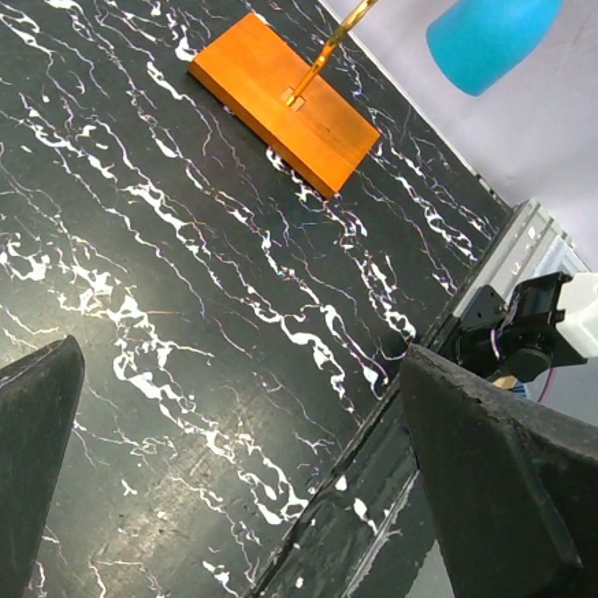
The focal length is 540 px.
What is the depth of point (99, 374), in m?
0.447
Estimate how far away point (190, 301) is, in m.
0.500
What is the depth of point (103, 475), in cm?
42.3
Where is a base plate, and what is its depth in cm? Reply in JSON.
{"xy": [247, 67], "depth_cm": 59.2}
